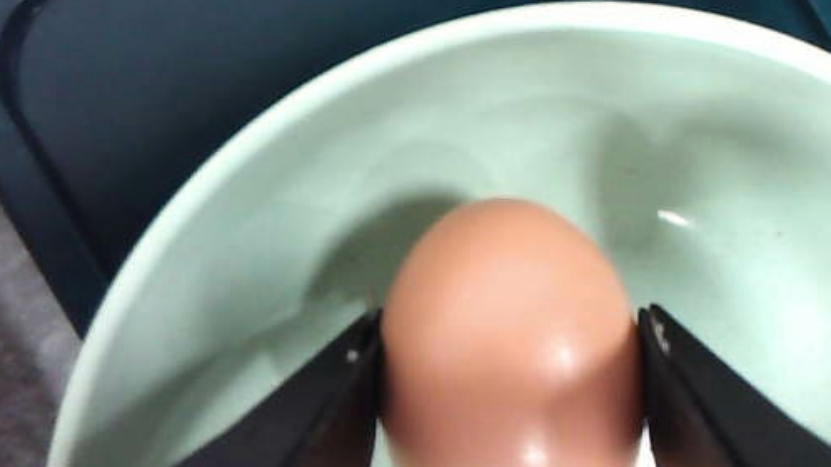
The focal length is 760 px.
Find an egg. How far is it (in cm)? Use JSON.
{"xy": [514, 367], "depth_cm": 9.7}
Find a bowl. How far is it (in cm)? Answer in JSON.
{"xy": [766, 192], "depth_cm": 13.6}
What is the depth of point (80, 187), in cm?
14.7
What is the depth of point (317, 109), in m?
0.10
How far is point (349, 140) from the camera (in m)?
0.12
